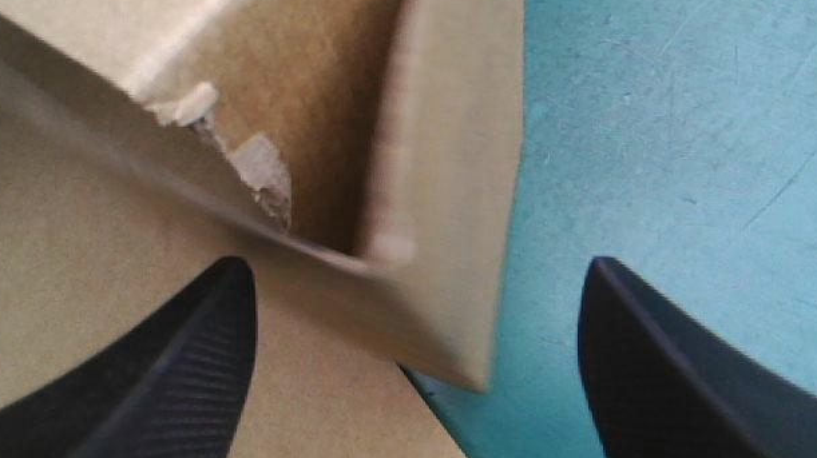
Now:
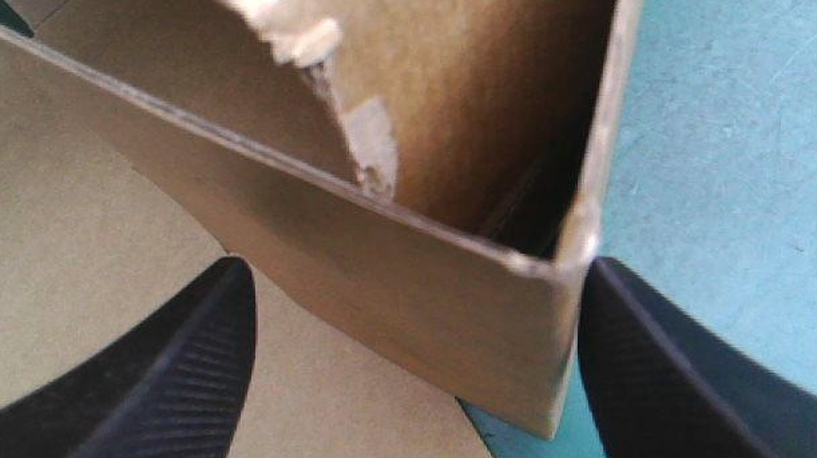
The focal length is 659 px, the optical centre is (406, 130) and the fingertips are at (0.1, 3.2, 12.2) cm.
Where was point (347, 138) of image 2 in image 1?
[238, 170]
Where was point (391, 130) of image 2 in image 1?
[279, 155]
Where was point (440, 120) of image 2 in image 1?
[327, 137]
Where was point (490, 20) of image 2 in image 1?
[360, 48]
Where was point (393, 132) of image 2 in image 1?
[282, 156]
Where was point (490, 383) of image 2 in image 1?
[408, 351]
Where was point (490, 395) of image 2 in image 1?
[416, 361]
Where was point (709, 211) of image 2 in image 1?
[613, 174]
